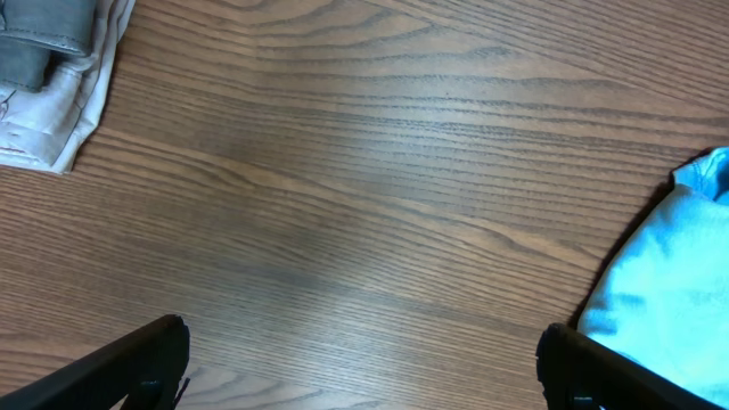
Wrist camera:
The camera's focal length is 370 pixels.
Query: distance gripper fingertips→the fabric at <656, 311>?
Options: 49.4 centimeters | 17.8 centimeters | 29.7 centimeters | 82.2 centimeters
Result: 29.7 centimeters
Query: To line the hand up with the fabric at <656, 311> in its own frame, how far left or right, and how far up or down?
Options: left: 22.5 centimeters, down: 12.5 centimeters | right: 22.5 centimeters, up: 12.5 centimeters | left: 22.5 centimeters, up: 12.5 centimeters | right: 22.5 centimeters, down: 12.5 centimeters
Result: right: 22.5 centimeters, down: 12.5 centimeters
